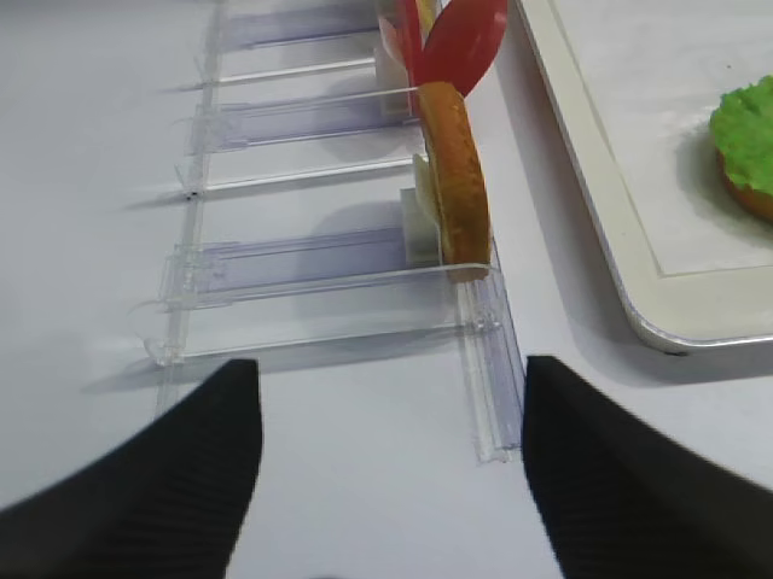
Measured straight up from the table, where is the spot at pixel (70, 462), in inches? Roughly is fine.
around 0 inches
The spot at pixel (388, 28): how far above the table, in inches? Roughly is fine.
around 2 inches
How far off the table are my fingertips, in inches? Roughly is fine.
around 6 inches
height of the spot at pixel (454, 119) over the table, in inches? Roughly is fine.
around 4 inches
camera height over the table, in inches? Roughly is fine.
around 11 inches
